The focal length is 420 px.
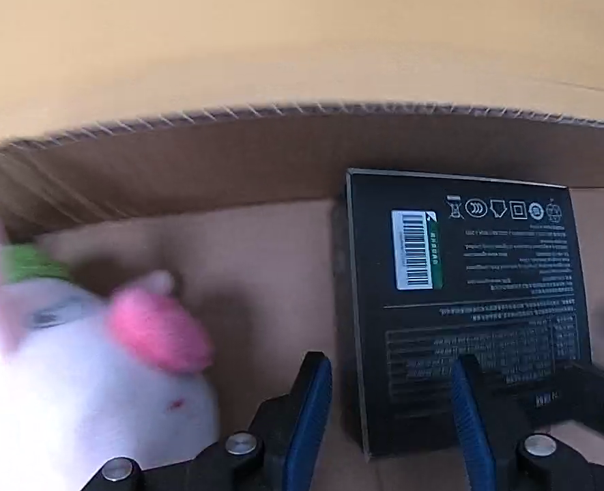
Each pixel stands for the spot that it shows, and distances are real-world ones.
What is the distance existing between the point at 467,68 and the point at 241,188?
15.8 cm

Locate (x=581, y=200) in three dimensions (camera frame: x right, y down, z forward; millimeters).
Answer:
(154, -26, 196)

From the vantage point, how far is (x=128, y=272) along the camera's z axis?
0.564 feet

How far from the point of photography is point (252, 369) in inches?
6.58

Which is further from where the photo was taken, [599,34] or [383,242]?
[599,34]

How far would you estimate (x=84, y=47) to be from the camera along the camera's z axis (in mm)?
212

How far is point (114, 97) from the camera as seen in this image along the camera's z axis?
7.99 inches

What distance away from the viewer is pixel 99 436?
0.274 ft

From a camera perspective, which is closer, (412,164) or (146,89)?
(412,164)

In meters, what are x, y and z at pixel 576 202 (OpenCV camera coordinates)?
(0.150, -0.025, 0.195)

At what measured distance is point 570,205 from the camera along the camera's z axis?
0.15 metres

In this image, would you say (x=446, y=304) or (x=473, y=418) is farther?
(x=446, y=304)

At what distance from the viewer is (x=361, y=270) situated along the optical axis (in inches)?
5.29

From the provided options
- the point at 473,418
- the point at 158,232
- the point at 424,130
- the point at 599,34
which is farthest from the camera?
the point at 599,34

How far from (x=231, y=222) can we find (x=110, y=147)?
0.07 m

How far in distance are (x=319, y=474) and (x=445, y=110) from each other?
0.15 m

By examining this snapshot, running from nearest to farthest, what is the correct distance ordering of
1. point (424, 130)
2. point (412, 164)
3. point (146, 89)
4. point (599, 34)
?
1. point (424, 130)
2. point (412, 164)
3. point (146, 89)
4. point (599, 34)

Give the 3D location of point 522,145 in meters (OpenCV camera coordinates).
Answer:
(0.081, -0.038, 0.138)

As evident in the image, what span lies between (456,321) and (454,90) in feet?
0.47

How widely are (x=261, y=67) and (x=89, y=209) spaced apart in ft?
0.38

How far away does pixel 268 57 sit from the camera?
0.699ft

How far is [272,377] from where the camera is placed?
16.7 centimetres

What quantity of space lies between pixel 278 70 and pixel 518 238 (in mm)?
148
